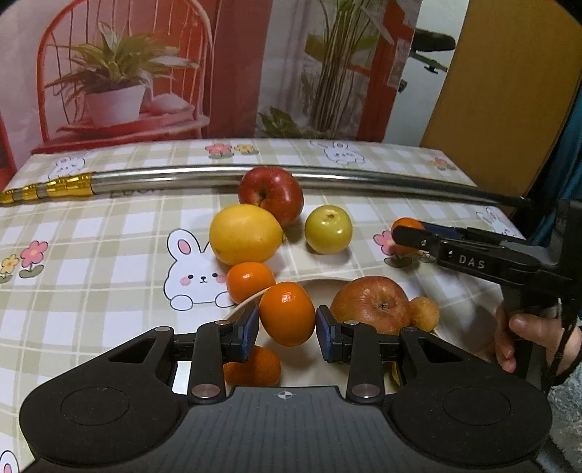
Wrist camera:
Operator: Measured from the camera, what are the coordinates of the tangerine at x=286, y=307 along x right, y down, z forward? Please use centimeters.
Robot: [0.1, 3.2, 13.7]
